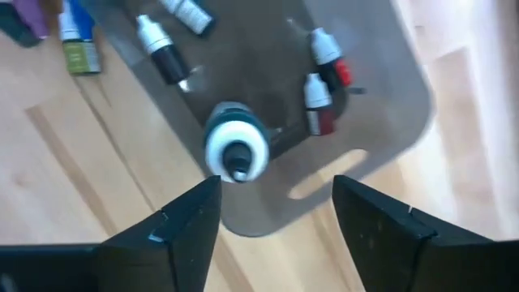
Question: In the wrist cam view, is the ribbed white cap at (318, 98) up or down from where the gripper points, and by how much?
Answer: 1.8 centimetres up

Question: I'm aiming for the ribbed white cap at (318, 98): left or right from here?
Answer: right

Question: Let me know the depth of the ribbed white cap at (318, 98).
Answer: 20.3 centimetres

